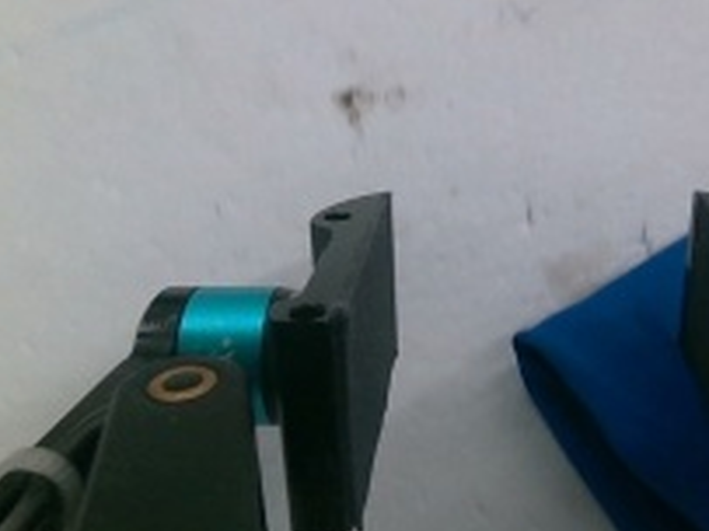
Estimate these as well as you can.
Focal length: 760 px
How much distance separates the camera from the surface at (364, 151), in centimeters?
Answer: The range from the camera to the surface at (364, 151) is 13.6 centimeters.
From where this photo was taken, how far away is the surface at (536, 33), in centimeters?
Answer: The depth of the surface at (536, 33) is 14.8 centimeters.
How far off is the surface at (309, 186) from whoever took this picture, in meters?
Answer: The surface at (309, 186) has a depth from the camera of 0.133 meters.
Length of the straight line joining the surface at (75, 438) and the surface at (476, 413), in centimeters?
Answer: The vector from the surface at (75, 438) to the surface at (476, 413) has a length of 5.9 centimeters.
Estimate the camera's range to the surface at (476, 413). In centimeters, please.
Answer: The surface at (476, 413) sits 11.4 centimeters from the camera.
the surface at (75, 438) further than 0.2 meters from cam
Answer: nope
